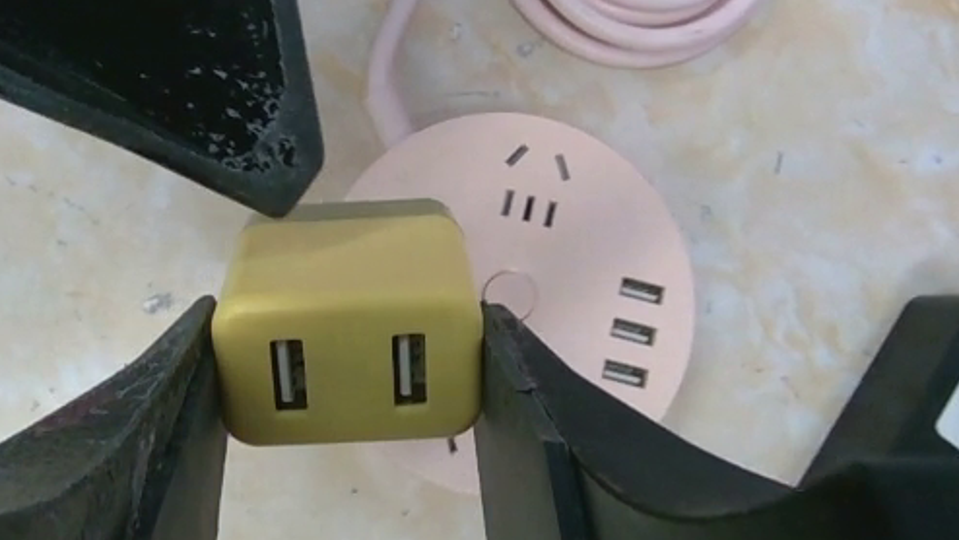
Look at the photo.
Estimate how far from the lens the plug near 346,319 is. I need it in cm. I'd estimate 12.1 cm.
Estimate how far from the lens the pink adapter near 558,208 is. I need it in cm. I'd estimate 24.0 cm.
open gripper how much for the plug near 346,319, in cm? 3.9 cm, roughly.
